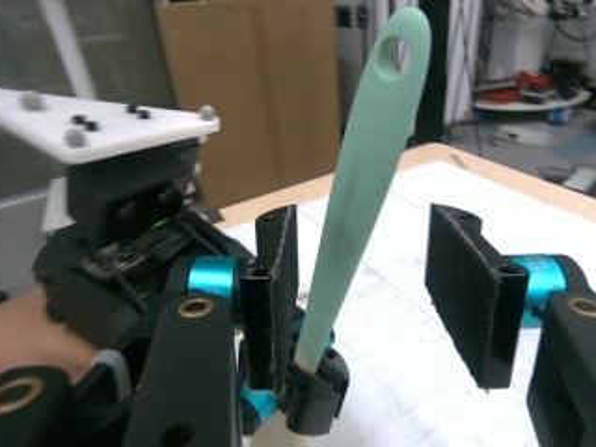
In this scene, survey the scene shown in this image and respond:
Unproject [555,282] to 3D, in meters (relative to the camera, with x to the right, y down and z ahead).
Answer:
(0.047, 0.011, 0.070)

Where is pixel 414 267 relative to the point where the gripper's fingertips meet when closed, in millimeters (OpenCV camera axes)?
(106, 39, 305)

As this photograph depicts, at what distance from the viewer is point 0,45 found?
6.549ft

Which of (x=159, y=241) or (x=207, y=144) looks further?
(x=207, y=144)

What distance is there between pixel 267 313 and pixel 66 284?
12.0cm

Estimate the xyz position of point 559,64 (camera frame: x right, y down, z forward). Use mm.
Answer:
(1940, -1182, 2867)

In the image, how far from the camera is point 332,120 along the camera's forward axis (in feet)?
6.782

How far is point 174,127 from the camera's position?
0.149 metres

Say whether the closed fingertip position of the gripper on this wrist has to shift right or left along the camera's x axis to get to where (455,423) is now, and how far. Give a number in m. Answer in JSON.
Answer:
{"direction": "right", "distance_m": 0.091}

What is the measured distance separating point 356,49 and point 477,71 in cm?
130.4

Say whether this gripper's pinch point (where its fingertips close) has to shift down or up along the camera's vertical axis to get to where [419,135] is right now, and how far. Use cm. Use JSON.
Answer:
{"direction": "up", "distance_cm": 33.8}

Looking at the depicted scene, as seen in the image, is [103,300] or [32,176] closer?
[103,300]

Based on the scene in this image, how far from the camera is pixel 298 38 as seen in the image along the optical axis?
1828mm

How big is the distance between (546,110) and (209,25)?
2.345 meters

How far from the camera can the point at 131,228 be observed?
6.61 inches

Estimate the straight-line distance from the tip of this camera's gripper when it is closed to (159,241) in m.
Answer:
0.104

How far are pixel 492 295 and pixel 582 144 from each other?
2.788 m

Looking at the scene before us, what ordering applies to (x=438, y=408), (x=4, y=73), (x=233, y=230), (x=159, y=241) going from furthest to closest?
(x=4, y=73), (x=233, y=230), (x=438, y=408), (x=159, y=241)

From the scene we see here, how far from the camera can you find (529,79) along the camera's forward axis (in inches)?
102.40

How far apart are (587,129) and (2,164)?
11.200ft

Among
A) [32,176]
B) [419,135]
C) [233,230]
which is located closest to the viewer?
[233,230]

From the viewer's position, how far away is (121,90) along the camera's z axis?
2.251 m

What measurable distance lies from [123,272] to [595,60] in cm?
375.8

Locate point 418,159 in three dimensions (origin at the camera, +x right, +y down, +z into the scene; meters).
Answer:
(0.211, -0.112, 0.697)

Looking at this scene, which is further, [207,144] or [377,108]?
[207,144]

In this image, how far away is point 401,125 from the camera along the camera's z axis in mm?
85

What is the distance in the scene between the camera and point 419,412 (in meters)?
0.277
